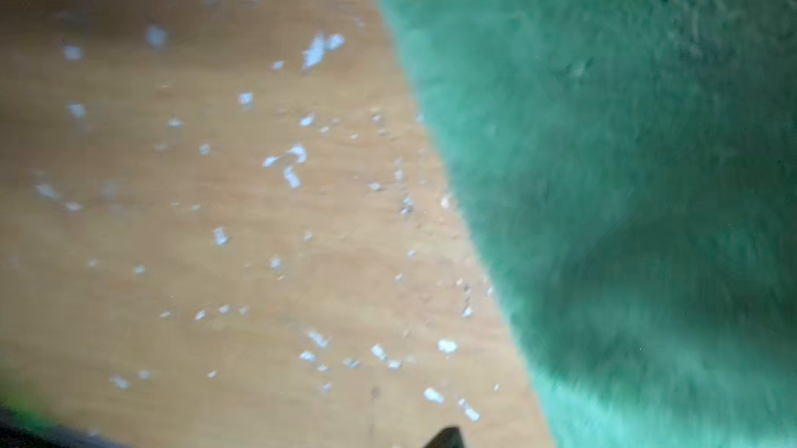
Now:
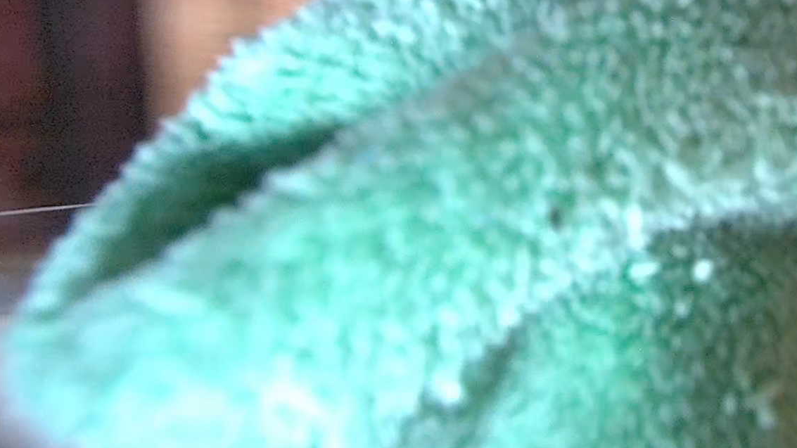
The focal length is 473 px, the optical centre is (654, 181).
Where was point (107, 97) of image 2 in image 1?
out of view
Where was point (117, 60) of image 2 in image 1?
out of view
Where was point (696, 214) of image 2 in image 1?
moved
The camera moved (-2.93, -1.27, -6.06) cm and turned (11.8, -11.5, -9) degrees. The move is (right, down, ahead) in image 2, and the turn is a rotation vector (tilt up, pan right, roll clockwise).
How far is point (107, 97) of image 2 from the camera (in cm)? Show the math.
Same point in image 1: out of view, so can't triangulate
Depth: about 52.6 cm
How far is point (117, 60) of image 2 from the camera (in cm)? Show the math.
Same point in image 1: out of view, so can't triangulate
Depth: about 52.7 cm
